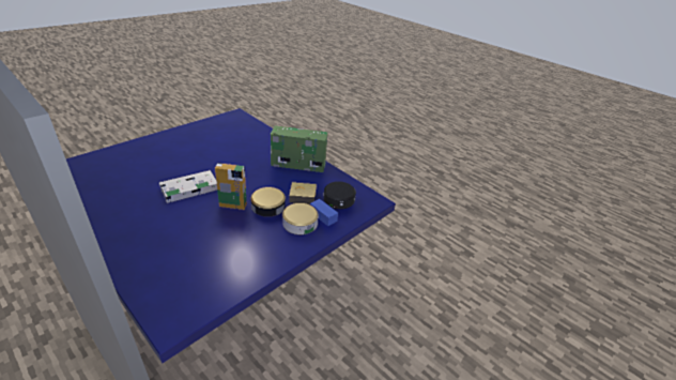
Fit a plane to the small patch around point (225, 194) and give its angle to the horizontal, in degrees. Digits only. 90
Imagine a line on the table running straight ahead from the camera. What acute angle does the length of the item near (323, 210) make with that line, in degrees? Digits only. 47
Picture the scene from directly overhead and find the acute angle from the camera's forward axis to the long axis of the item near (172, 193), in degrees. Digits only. 54
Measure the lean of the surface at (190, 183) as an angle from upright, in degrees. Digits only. 89
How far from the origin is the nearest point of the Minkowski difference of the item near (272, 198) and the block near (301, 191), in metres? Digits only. 0.014
